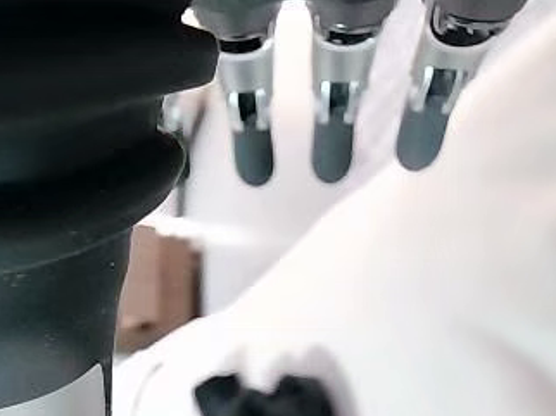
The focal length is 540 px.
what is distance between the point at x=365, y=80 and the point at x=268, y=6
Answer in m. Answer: 0.051
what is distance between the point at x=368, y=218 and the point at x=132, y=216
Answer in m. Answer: 0.434
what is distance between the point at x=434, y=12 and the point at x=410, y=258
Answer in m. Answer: 0.307
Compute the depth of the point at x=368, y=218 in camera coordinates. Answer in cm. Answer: 48.7
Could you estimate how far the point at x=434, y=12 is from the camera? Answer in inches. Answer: 5.3
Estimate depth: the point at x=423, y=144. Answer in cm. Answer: 18.1
